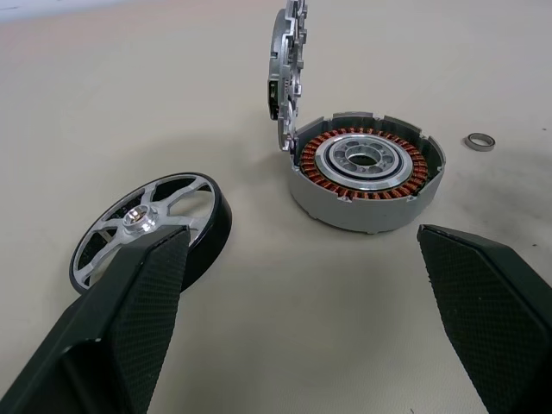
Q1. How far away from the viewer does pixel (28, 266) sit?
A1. 17.8 centimeters.

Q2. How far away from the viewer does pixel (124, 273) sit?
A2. 6.8 centimeters.

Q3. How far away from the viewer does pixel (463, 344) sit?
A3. 8.0 centimeters.

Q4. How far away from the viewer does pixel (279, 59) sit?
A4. 15.5 centimeters.

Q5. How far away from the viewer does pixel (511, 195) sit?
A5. 20.5 centimeters.

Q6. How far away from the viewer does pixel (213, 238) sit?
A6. 17.1 centimeters.

